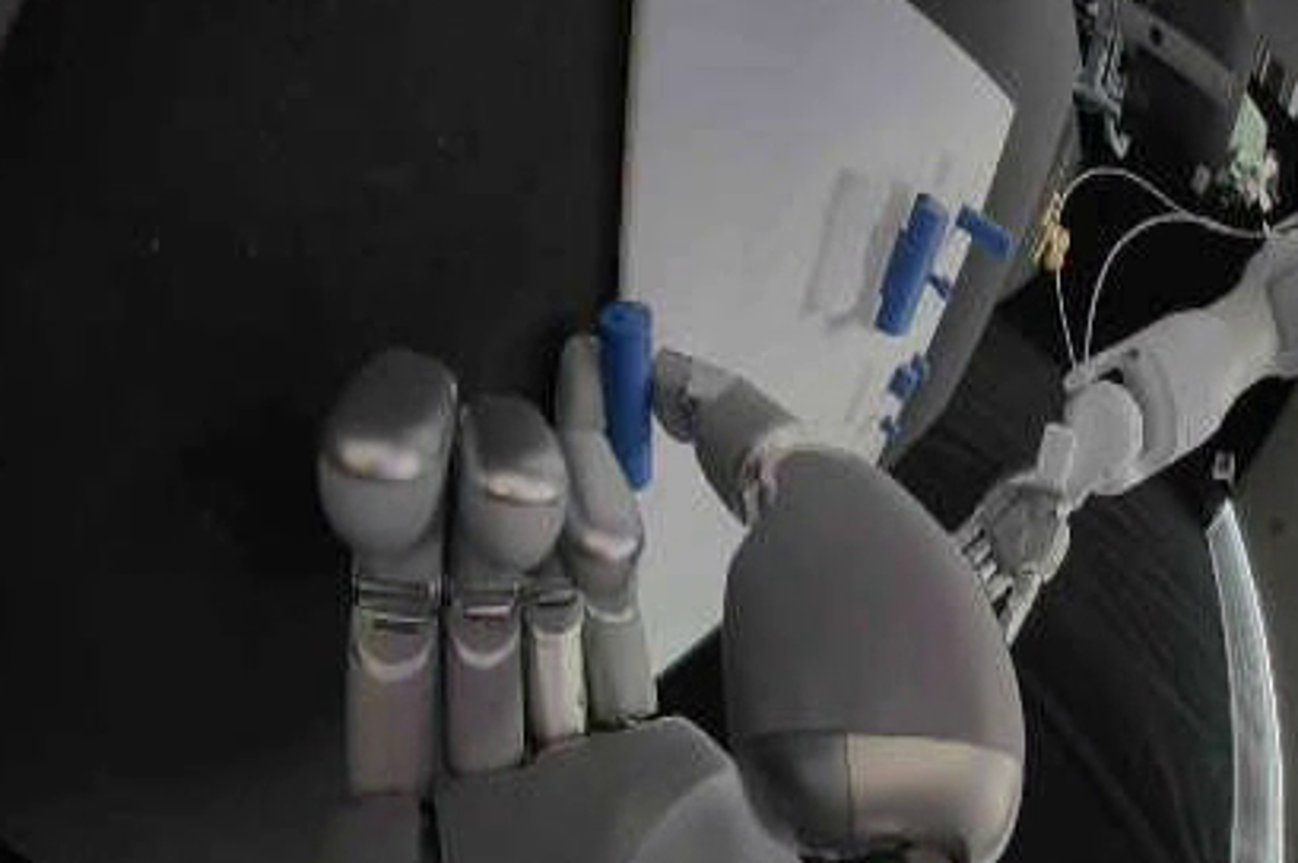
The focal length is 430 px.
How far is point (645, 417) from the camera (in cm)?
13.3
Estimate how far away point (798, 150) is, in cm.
13.2
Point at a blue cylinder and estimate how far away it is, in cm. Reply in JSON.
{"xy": [912, 258], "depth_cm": 17.7}
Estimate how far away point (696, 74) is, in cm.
9.5
